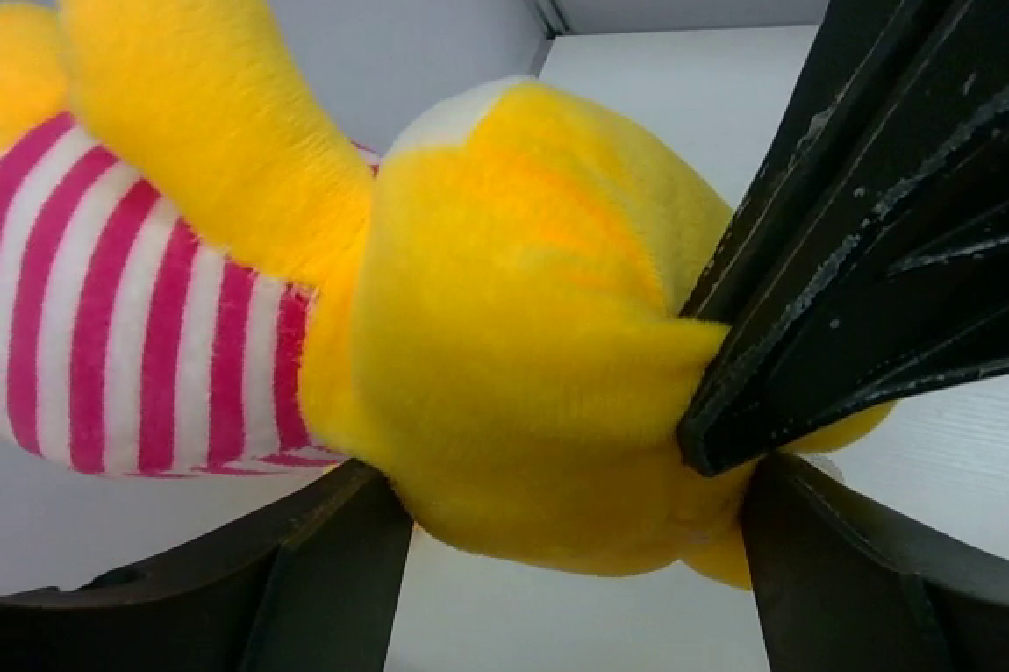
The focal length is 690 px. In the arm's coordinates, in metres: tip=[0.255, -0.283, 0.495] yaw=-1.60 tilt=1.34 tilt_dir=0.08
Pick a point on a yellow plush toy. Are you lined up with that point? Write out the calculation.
Yellow plush toy: at (453, 318)
Spot straight below the gripper: (574, 450)
Offset right in the image ~ 0.011 m (measured parallel to the ground, though from here the point appears left of the landing spot)
Offset up in the image ~ -0.002 m
Image right, in the arm's axes = (cos(yaw), sin(yaw)) = (cos(-1.60), sin(-1.60)) = (-0.029, -1.000)
Image up, in the arm's axes = (-sin(yaw), cos(yaw)) = (1.000, -0.029)
Move = offset right * image right + offset up * image up = 0.011 * (-0.029, -1.000) + (-0.002) * (1.000, -0.029) = (-0.002, -0.011) m
Target = tip + move = (0.255, -0.283) + (-0.002, -0.011) = (0.253, -0.294) m
Distance to move = sqrt((-0.002)**2 + (-0.011)**2) = 0.011 m
Lined up (within 0.02 m)? 0.011 < 0.02, so yes
